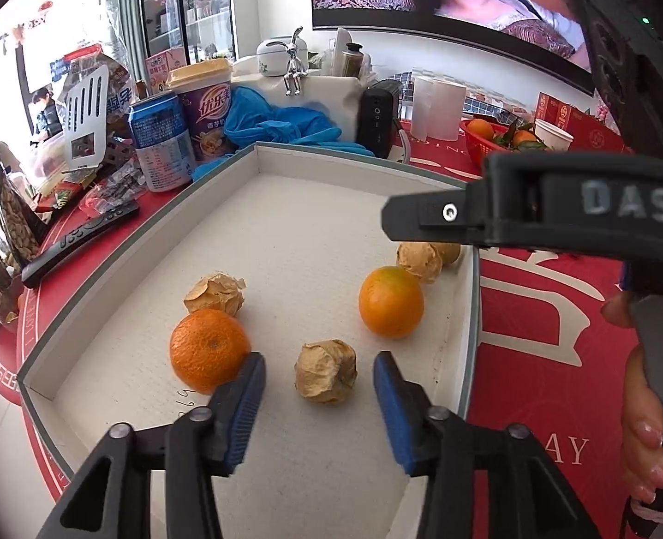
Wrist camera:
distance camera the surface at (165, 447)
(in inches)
about 2.3 in
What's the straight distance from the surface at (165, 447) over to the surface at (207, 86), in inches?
about 12.4 in
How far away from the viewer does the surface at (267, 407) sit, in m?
about 0.113 m
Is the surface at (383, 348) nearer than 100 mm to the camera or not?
no
